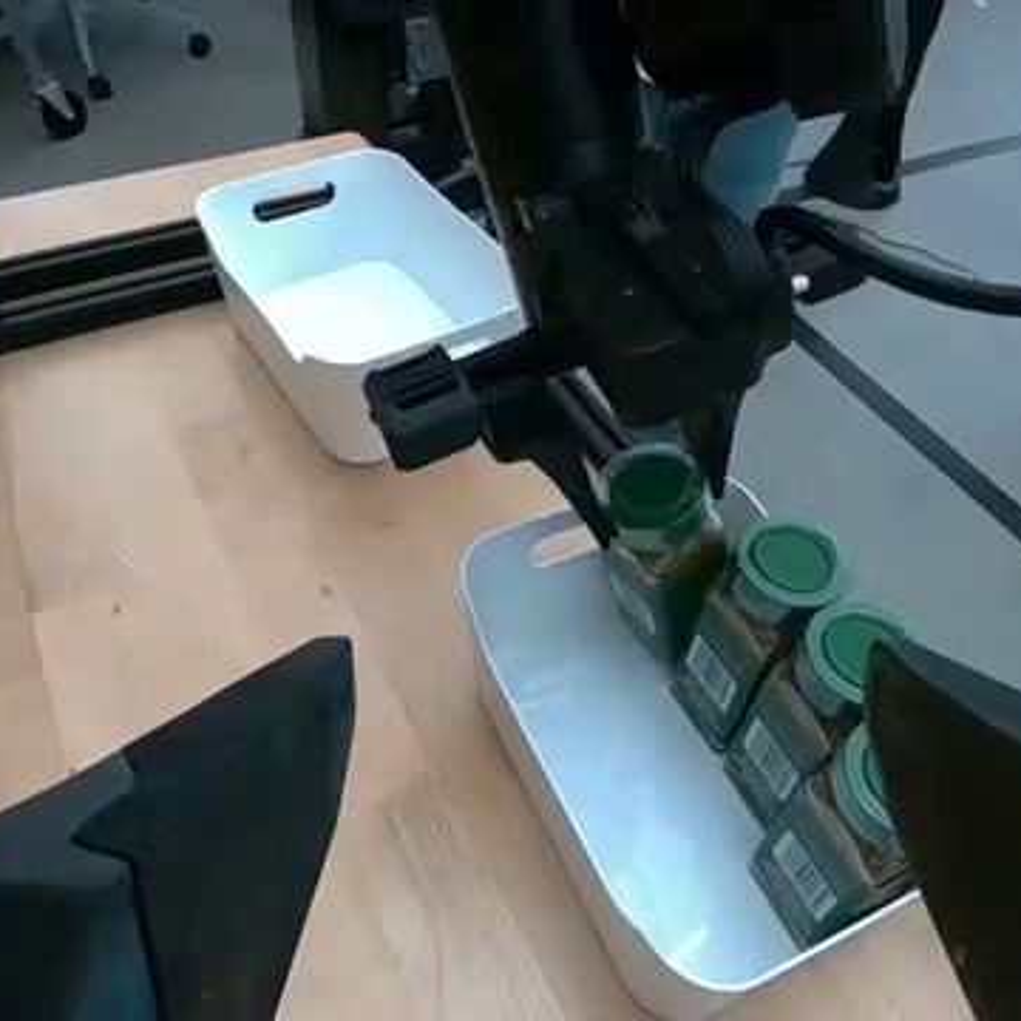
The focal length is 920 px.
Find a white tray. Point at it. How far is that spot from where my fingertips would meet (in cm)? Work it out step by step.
Where the fingertips would meet: pixel (611, 671), depth ≈ 10.9 cm
White tray: pixel (653, 826), depth ≈ 38.8 cm
Ahead = object depth − fingertip depth = 38.8 − 10.9 = 27.9 cm
Right of the fingertips ≈ 4.5 cm
Down from the fingertips ≈ 11.4 cm
Total distance = √(ahead² + right² + down²) = √(27.9² + 4.5² + 11.4²) = 30.5 cm
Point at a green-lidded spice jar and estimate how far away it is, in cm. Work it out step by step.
Position in the image: (781, 579)
Opposite edges: (708, 593), (785, 652)
Apparent size = √((785 − 708)² + (652 − 593)²) = 97 px
Actual size ≈ 3.8 cm
Depth = focal length × actual size / apparent size = 920 × 3.8 / 97 = 36.0 cm
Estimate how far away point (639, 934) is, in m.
0.302
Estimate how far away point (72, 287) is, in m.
0.600
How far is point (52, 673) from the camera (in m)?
0.422
